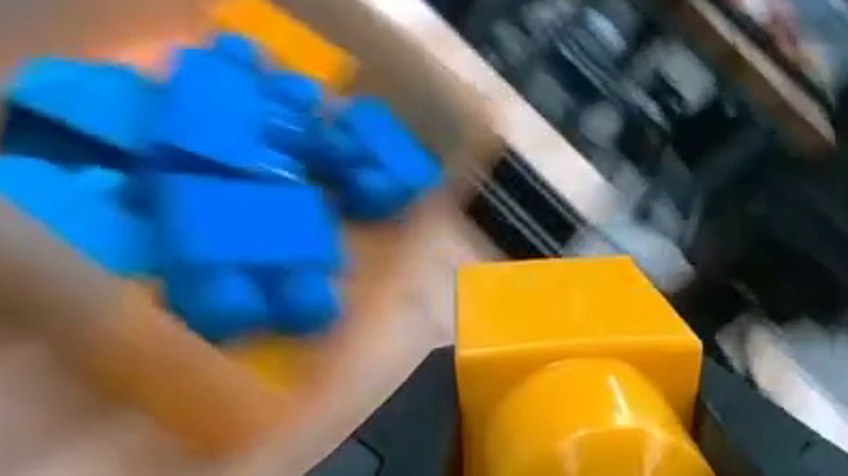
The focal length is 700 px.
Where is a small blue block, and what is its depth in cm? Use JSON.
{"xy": [221, 304], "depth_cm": 23.4}
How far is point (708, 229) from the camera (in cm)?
42.9
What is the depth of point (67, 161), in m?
0.267
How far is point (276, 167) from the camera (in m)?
0.278
